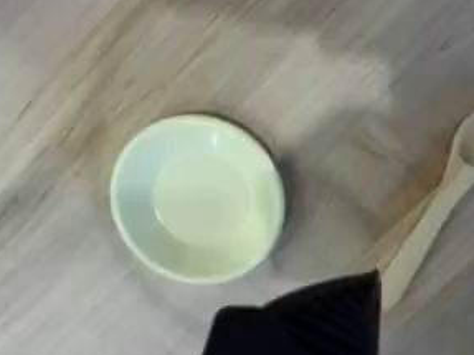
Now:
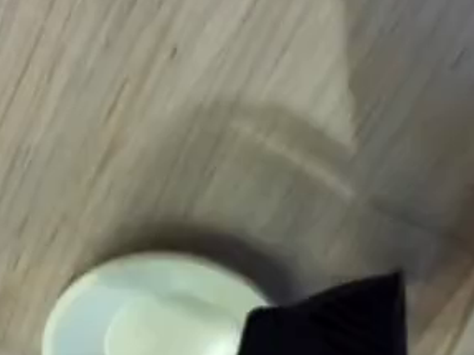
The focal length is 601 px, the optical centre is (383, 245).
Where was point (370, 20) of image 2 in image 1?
[391, 6]
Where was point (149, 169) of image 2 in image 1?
[224, 65]
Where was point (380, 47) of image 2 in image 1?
[393, 25]
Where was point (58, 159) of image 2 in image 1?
[169, 42]
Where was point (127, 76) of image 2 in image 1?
[230, 1]
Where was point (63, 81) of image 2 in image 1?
out of view
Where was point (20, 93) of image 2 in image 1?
out of view
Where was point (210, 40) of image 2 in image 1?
out of view
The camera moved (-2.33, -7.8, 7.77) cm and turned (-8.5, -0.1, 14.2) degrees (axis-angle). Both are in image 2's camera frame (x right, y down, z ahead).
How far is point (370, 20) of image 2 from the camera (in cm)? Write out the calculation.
In image 1: (391, 6)
Lens distortion: small
Corrected for the turn = (391, 6) rotated by (8.5, 0.1, -14.2) degrees = (318, -98)
Disparity in y = -98 − 20 = -118 px
Pixels from centre = -98 − 245 = -343 px
Depth = (focal length × move down − pixels from centre × move ahead) ÷ disparity = (601 × (-7.8) − (-343) × 7.77) ÷ (-118) = (-4687.8 − (-2665.11)) ÷ (-118) = -2022.69 ÷ (-118) = 17.1 cm
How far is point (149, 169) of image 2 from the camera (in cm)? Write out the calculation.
In image 1: (224, 65)
Lens distortion: small
Corrected for the turn = (224, 65) rotated by (8.5, 0.1, -14.2) degrees = (164, 12)
Disparity in y = 12 − 169 = -157 px
Pixels from centre = 12 − 245 = -233 px
Depth = (focal length × move down − pixels from centre × move ahead) ÷ disparity = (601 × (-7.8) − (-233) × 7.77) ÷ (-157) = (-4687.8 − (-1810.41)) ÷ (-157) = -2877.39 ÷ (-157) = 18.3 cm
